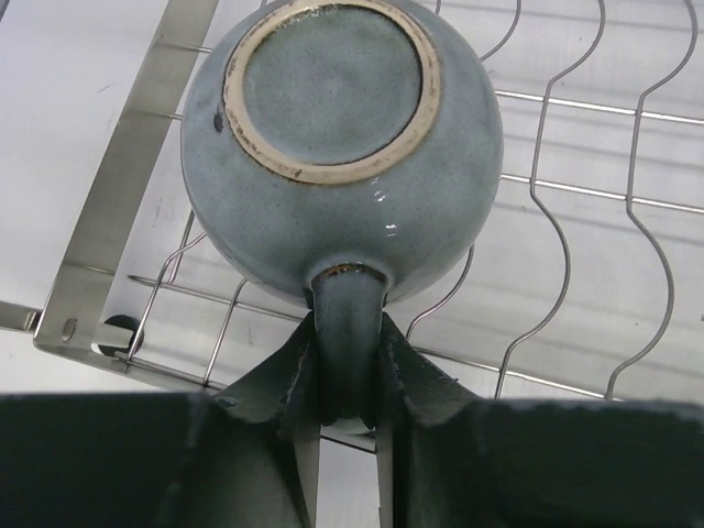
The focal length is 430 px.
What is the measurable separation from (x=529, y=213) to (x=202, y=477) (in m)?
0.220

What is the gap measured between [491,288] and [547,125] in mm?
98

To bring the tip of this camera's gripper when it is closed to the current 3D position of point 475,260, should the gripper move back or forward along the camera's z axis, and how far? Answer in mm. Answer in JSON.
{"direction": "forward", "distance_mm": 72}

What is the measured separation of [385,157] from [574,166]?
0.167 meters

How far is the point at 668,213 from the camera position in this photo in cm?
21.6

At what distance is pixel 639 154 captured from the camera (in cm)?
22.6

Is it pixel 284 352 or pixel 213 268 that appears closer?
pixel 284 352

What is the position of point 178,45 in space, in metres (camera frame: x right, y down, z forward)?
(-0.087, -0.112, 0.215)

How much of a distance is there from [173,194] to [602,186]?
239 mm

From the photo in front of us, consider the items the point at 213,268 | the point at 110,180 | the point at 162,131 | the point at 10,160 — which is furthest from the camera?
the point at 10,160

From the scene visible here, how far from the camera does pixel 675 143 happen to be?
225 millimetres

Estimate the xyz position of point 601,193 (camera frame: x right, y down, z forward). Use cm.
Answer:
(12.9, -3.9, 22.1)

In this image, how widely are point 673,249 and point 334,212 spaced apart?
19.3 centimetres

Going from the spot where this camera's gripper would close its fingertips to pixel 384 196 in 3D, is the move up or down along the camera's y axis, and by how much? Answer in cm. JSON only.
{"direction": "up", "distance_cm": 3.6}

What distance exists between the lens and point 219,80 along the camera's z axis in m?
0.114

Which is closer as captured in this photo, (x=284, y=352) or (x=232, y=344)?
(x=284, y=352)

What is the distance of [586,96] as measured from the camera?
0.238 metres

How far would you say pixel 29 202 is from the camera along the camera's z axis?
26.7 centimetres

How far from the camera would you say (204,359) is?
227mm

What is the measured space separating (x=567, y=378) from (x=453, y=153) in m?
0.143

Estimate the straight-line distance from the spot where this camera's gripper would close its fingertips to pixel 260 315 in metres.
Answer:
0.094

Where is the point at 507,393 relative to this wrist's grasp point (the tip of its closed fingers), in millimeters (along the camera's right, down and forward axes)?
(73, 41, 54)

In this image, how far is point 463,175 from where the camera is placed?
0.367ft

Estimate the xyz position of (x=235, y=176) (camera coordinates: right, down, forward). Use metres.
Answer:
(-0.030, -0.023, 0.109)

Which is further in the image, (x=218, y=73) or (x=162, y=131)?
(x=162, y=131)

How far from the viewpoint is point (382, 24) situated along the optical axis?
0.363 ft

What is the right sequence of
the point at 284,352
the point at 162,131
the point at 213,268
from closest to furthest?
the point at 284,352, the point at 162,131, the point at 213,268
